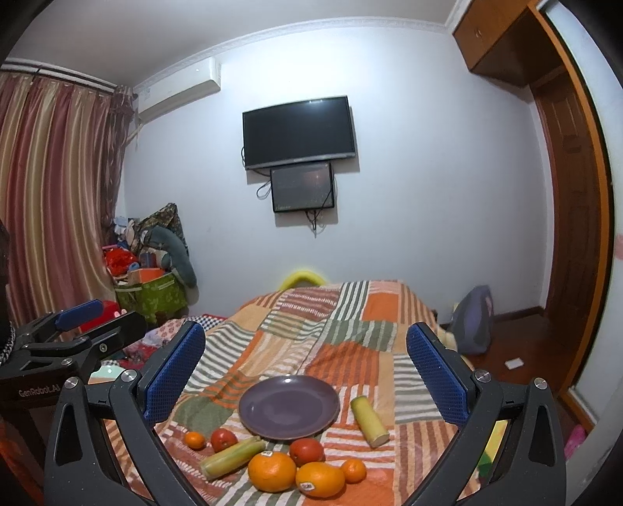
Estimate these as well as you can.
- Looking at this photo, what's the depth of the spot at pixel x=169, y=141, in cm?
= 159.7
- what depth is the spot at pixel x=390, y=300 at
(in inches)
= 31.3
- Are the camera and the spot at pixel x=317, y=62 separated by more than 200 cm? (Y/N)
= N.
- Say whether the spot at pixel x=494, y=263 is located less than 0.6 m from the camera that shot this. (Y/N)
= N.
